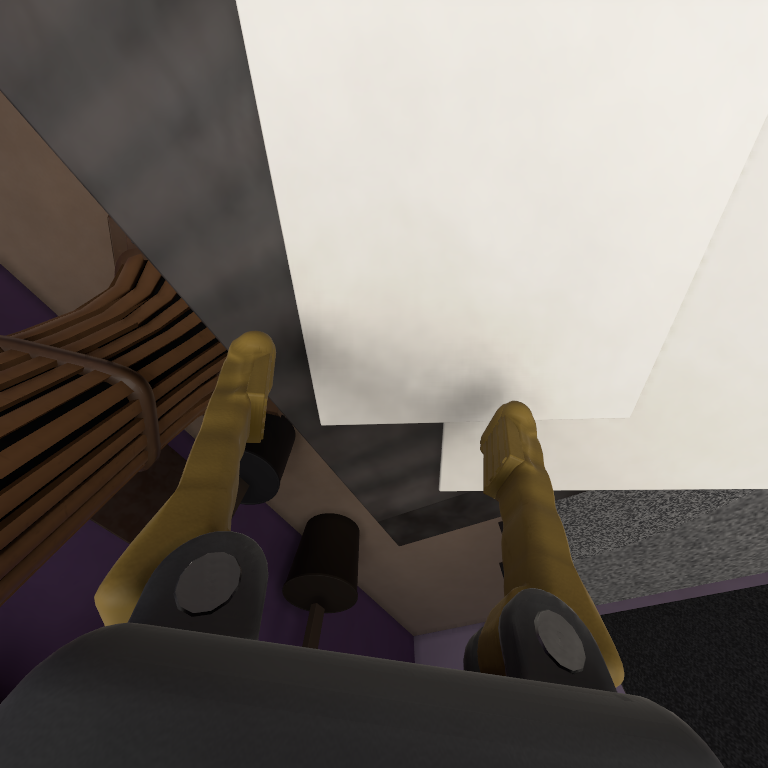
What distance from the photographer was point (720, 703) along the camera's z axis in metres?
0.580

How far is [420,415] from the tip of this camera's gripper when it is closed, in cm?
4.3

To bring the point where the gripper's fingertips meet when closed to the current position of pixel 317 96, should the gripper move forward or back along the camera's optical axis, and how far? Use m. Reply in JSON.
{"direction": "back", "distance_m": 0.033}

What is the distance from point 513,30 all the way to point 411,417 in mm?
156

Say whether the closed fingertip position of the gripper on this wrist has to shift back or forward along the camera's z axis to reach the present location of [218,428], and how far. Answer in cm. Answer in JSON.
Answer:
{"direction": "back", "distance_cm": 5.7}

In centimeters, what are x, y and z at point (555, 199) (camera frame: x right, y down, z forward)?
(6.8, -7.3, 11.6)

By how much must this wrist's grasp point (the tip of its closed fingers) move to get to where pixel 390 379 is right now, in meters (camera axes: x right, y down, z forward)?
(0.002, -0.007, 0.023)

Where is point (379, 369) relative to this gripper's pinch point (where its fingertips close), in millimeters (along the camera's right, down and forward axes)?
(-4, -12, 20)

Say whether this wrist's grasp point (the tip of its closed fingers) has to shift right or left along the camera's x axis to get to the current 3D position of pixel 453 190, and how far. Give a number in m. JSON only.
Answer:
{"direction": "right", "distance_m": 0.026}

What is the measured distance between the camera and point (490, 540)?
1.519m

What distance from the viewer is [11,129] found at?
73.0 centimetres

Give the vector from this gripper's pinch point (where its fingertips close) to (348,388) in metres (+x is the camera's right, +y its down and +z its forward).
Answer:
(-0.021, -0.002, 0.027)

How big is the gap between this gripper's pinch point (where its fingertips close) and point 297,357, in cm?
5.7

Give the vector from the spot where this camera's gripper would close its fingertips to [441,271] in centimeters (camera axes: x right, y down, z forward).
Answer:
(2.4, -5.4, -0.5)

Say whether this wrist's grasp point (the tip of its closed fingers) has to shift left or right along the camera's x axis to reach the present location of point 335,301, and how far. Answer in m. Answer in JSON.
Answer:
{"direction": "left", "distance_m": 0.024}

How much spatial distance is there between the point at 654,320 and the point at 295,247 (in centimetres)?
17.0

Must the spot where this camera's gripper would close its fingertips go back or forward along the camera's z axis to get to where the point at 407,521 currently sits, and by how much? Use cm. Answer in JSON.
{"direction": "forward", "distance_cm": 9.2}

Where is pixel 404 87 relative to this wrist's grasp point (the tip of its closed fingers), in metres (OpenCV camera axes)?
(0.006, -0.107, -0.035)

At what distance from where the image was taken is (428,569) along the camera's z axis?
1671 millimetres

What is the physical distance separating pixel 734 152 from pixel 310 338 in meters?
0.182
